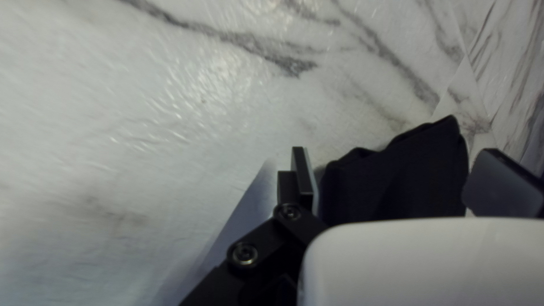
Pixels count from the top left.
Does point <397, 282> or point <163, 32> sit farther from the camera?
[A] point <163, 32>
[B] point <397, 282>
A
Which one is closer to the lens, point <37, 132> or point <453, 81>, in this image?
[A] point <453, 81>
[B] point <37, 132>
B
Please estimate how far point <281, 187> lies from point <163, 32>.
[A] 9.1 in
[B] 5.3 in
[C] 3.1 in
C
Need the closer of point <101, 212> and point <458, 90> to the camera.
[A] point <458, 90>
[B] point <101, 212>
B
From this vantage point, how far off is point <281, 187>?
[A] 4.9 in
[B] 2.4 in
A
distance point <458, 90> and point <37, 132>
[A] 12.9 in
[B] 6.5 in
A
dist point <453, 81> to point <101, 212>?
[A] 11.9 in
[B] 26.0 in
[C] 56.7 in
[D] 123.7 in
A
